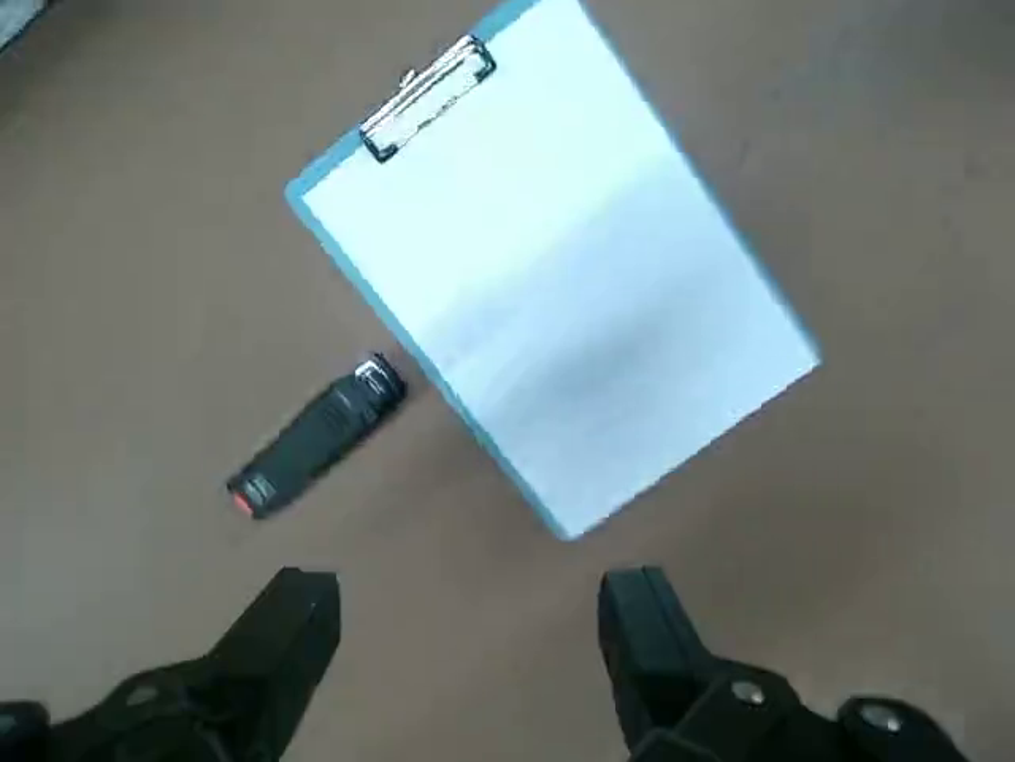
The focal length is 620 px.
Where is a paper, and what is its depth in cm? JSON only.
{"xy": [541, 245], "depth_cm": 40.0}
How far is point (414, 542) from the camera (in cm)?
44.2
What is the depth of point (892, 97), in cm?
38.6
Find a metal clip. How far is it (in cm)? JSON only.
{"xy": [428, 94], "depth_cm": 38.1}
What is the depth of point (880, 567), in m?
0.45
